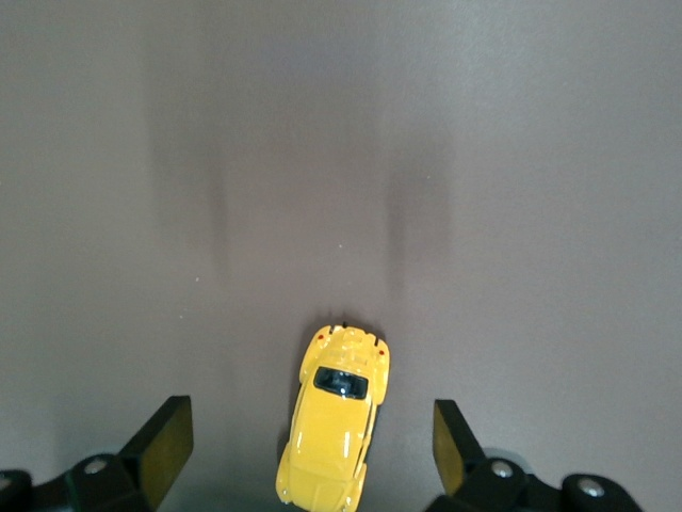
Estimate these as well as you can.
**How far from the car located at x=333, y=419 is pixel x=314, y=331 (m)? No need to be exact.**
~0.05 metres

**How far from pixel x=165, y=128 is pixel x=97, y=95 (m)? No need to be exact.**
~0.04 metres

**How far from pixel x=460, y=26 is pixel x=354, y=182 (m)? No need to be exact.**
~0.09 metres

**How far from pixel x=260, y=61 is pixel x=31, y=219 (m)? No need to be exact.**
~0.17 metres

